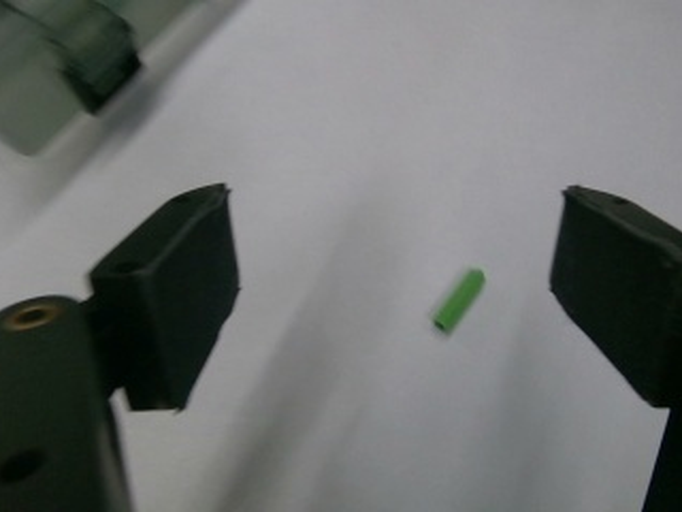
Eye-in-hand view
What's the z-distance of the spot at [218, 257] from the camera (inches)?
I'd estimate 3.9 in.
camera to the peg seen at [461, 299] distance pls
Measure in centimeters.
The depth is 15.5 cm.
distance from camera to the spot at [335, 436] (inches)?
Somewhere near 5.6 in.
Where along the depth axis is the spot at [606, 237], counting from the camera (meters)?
It's 0.087 m away.
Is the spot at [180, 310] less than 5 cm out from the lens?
nope
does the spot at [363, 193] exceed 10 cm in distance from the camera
yep
